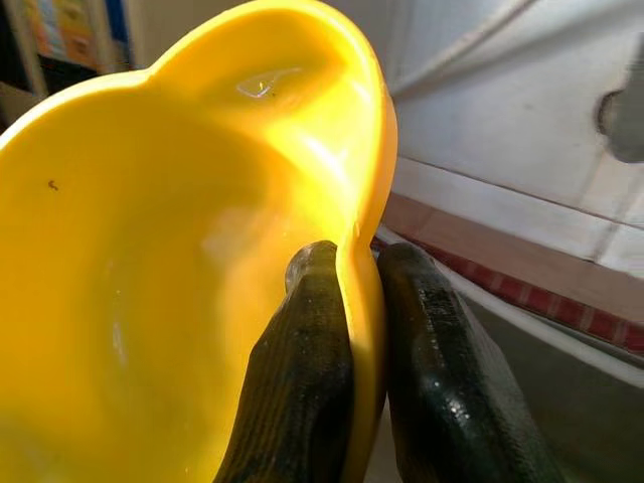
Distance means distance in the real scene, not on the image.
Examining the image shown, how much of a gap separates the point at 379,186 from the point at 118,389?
0.11 meters

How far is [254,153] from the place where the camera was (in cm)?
11.6

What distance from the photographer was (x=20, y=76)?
11.78 inches

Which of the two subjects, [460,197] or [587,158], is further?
[460,197]

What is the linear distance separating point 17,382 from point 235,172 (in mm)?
89

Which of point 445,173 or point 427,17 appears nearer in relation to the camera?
point 427,17

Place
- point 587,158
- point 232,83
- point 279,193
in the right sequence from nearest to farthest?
point 232,83 < point 279,193 < point 587,158

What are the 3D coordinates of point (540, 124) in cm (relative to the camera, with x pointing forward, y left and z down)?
(30.1, -16.4, -8.3)

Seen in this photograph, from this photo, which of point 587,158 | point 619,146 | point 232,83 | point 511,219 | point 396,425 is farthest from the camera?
point 511,219

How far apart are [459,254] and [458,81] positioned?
0.14m

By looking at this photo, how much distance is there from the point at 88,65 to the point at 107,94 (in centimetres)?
20.9

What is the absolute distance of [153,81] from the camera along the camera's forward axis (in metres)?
0.09

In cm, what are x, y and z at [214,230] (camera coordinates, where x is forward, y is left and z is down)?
(12.9, 3.5, -0.1)

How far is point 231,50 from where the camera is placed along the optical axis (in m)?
0.09

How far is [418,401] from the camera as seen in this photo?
0.06m

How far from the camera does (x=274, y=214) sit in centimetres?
12.5

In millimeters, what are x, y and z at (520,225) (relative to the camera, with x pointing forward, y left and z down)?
(338, -167, -7)

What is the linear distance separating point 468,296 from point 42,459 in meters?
0.24

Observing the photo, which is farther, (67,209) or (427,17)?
(427,17)

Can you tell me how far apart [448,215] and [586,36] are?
162mm

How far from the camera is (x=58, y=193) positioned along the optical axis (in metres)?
0.11

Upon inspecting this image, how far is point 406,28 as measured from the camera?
31.8 centimetres

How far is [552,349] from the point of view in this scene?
0.26 metres
